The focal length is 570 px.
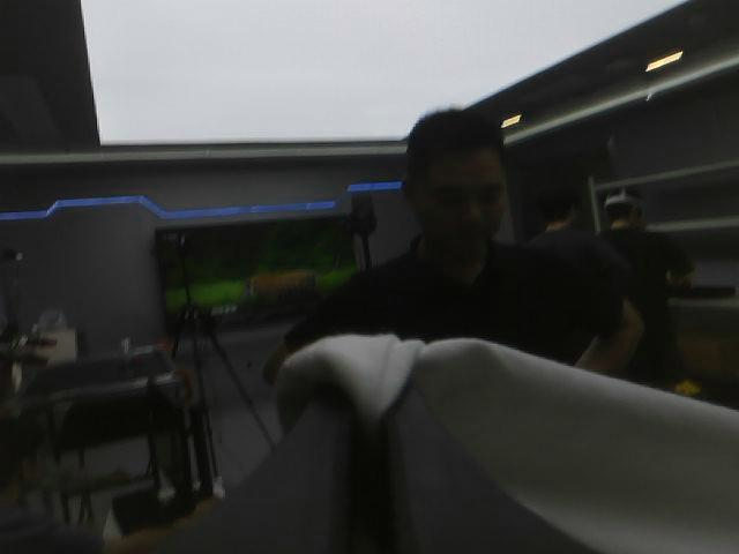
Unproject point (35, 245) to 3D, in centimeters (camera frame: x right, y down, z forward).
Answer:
(-184.8, -1.9, 323.6)

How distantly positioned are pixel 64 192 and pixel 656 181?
3.56m

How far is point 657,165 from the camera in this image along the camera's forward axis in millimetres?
3587

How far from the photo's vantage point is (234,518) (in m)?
0.07

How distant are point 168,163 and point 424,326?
299.1cm

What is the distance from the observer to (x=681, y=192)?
136.49 inches

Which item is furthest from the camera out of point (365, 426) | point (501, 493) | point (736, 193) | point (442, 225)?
point (736, 193)

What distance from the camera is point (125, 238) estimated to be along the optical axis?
3.40 metres

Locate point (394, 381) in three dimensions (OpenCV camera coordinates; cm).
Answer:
(0.5, 2.4, 10.3)

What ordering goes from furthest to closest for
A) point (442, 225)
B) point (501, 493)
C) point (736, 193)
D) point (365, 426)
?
1. point (736, 193)
2. point (442, 225)
3. point (365, 426)
4. point (501, 493)

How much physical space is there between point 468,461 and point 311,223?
372.7cm

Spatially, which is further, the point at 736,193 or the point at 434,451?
the point at 736,193

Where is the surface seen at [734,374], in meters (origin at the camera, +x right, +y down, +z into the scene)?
(1.738, 0.593, 2.711)

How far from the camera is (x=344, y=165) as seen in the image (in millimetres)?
3926

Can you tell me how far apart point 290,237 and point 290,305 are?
44.4 centimetres

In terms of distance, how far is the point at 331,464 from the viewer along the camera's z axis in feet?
0.26

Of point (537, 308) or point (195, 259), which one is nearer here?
point (537, 308)

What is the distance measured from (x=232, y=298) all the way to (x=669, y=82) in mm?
2822

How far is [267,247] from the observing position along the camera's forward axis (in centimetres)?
367.3

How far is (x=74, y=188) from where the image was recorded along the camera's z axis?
3338mm

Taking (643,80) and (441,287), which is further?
(643,80)

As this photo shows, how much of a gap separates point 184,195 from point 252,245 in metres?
0.51

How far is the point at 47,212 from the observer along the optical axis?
10.765ft
